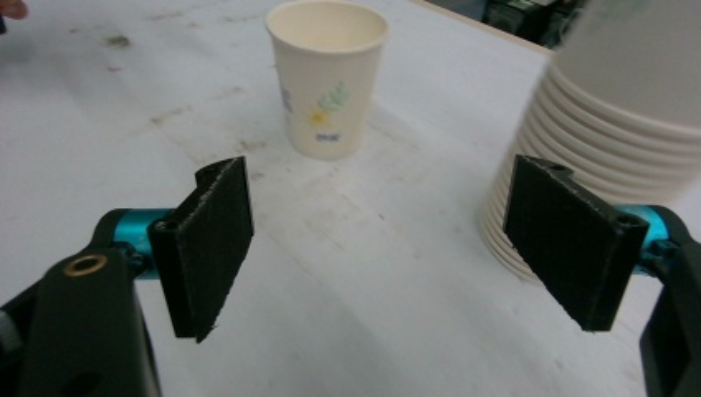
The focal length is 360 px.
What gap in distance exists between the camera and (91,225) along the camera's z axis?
19.3 cm

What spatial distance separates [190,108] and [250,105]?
44mm

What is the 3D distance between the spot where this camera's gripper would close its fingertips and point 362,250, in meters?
0.086

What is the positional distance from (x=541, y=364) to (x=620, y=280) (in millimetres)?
111

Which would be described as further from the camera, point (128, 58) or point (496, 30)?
point (496, 30)

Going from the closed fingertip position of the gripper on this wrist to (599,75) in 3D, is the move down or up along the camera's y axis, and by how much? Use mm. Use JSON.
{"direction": "up", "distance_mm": 50}

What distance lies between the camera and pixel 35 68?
0.298m

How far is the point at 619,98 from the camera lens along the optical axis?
0.122m

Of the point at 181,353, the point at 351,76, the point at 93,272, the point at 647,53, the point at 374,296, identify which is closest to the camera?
the point at 93,272

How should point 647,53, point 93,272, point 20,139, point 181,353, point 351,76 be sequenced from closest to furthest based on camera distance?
point 93,272
point 647,53
point 181,353
point 351,76
point 20,139

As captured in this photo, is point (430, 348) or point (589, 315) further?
point (430, 348)

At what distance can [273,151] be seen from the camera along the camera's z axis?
24.7 centimetres

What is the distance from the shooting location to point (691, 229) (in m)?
0.224

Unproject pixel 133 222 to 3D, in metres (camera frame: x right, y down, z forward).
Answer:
(-0.049, 0.006, 0.082)

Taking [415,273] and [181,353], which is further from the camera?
[415,273]

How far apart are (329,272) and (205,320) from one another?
0.111 m

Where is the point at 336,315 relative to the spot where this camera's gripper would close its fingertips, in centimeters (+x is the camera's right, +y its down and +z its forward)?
(-1.5, 4.8, 5.6)

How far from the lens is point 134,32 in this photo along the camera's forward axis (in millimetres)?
356

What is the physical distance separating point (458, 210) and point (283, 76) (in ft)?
0.431

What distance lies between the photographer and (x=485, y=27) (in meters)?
0.432

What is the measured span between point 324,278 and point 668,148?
0.482 ft

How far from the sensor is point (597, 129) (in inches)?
5.12

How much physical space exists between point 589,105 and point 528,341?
107 millimetres

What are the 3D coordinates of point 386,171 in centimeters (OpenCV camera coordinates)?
(2.4, -1.8, 24.0)

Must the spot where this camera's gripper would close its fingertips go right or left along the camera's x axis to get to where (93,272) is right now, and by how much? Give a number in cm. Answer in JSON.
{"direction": "left", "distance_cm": 5.5}

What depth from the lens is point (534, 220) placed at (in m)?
0.091

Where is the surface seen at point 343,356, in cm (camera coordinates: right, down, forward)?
(-0.3, 6.9, 15.6)
